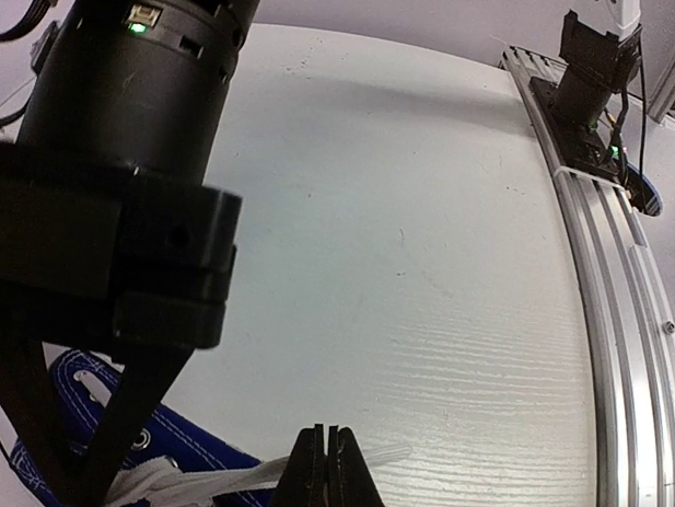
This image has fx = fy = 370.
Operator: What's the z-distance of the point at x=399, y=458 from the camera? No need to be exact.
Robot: The camera's distance to the point at x=399, y=458 comes out to 17 centimetres.
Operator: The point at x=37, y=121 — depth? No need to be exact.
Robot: The point at x=37, y=121 is at a depth of 6 centimetres.
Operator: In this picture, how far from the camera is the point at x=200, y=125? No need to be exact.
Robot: The z-distance from the camera to the point at x=200, y=125 is 8 centimetres.
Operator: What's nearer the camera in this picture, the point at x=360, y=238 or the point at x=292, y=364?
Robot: Looking at the point at x=360, y=238 and the point at x=292, y=364, the camera sits closer to the point at x=292, y=364.
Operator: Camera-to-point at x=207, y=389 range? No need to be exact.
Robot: In camera coordinates, the point at x=207, y=389 has a depth of 18 centimetres.
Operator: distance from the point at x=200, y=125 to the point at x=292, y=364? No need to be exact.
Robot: The direct distance between the point at x=200, y=125 and the point at x=292, y=364 works out to 15 centimetres.
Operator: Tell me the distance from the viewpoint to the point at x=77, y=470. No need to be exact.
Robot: From the viewpoint of this photo, the point at x=77, y=470 is 8 centimetres away.
